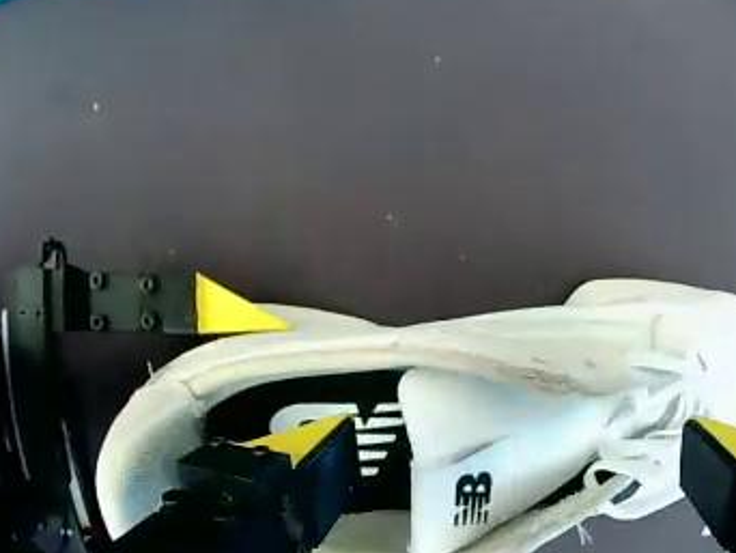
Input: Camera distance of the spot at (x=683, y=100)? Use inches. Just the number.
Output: 8.1
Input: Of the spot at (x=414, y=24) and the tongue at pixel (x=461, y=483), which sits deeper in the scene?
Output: spot at (x=414, y=24)
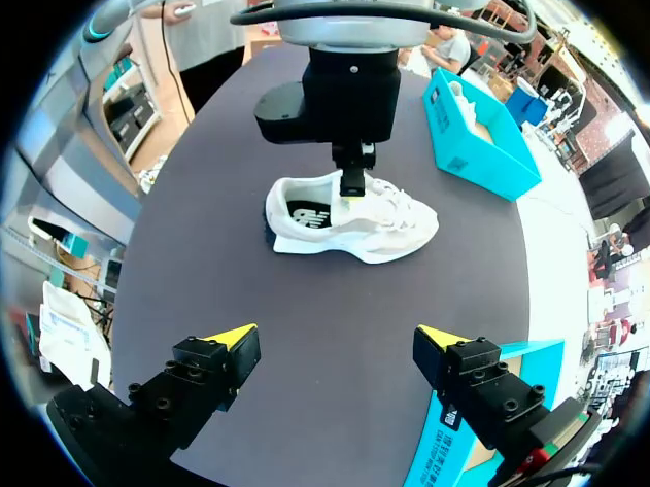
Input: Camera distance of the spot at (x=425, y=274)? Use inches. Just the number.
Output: 14.3
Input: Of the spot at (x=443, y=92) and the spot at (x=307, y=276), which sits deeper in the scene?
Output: spot at (x=443, y=92)
